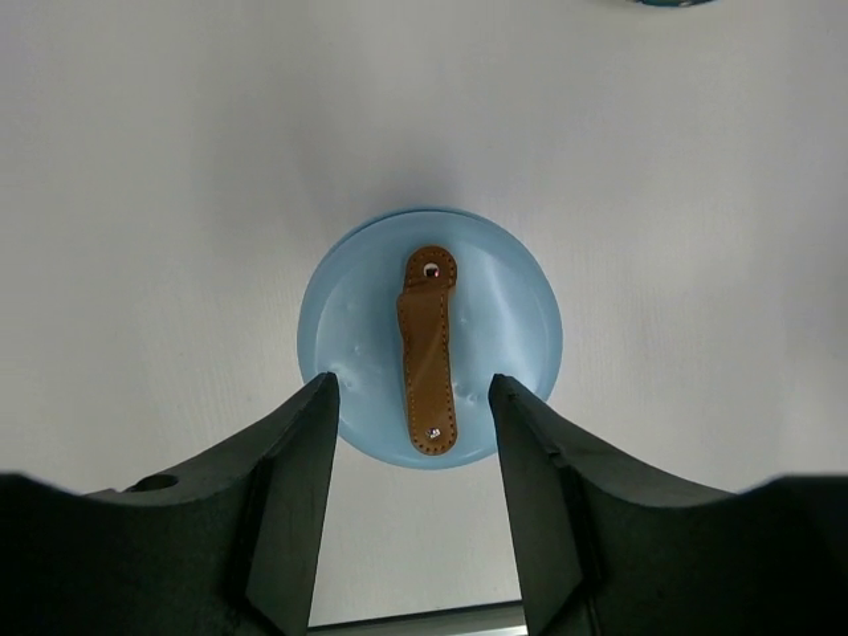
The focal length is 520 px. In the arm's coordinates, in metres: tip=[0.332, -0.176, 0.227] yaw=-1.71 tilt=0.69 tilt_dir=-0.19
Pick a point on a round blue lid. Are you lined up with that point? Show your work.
Round blue lid: pixel (505, 314)
Where the gripper would land if lowered straight down: (415, 357)
Offset right in the picture: about 0.034 m
Offset up in the picture: about 0.014 m
Picture right, in the arm's axes = (cos(yaw), sin(yaw)) = (cos(-1.71), sin(-1.71)) = (-0.139, -0.990)
Picture up, in the arm's axes = (-sin(yaw), cos(yaw)) = (0.990, -0.139)
Move = offset right * picture right + offset up * picture up = 0.034 * (-0.139, -0.990) + 0.014 * (0.990, -0.139) = (0.009, -0.036) m
Target = tip + move = (0.332, -0.176) + (0.009, -0.036) = (0.341, -0.212) m
Length of the move = sqrt(0.009^2 + (-0.036)^2) = 0.037 m
Lined up (within 0.02 m)? 0.037 >= 0.02, so no
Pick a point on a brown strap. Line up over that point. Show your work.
Brown strap: pixel (431, 268)
Where the gripper would land if lowered straight down: (415, 357)
Offset right in the picture: about 0.006 m
Offset up in the picture: about 0.032 m
Picture right, in the arm's axes = (cos(yaw), sin(yaw)) = (cos(-1.71), sin(-1.71)) = (-0.139, -0.990)
Picture up, in the arm's axes = (-sin(yaw), cos(yaw)) = (0.990, -0.139)
Move = offset right * picture right + offset up * picture up = 0.006 * (-0.139, -0.990) + 0.032 * (0.990, -0.139) = (0.031, -0.010) m
Target = tip + move = (0.332, -0.176) + (0.031, -0.010) = (0.363, -0.186) m
Length of the move = sqrt(0.031^2 + (-0.010)^2) = 0.033 m
Lined up before the move (within 0.02 m)? 0.033 >= 0.02, so no
